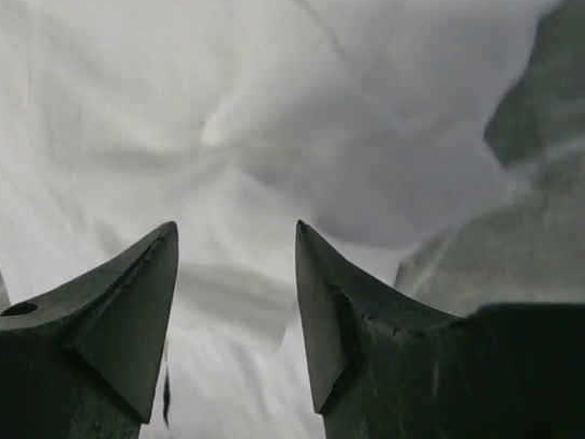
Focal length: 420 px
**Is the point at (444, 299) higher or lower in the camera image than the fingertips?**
lower

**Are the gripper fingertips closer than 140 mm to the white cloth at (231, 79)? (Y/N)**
Y

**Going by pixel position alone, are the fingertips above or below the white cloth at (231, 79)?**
below

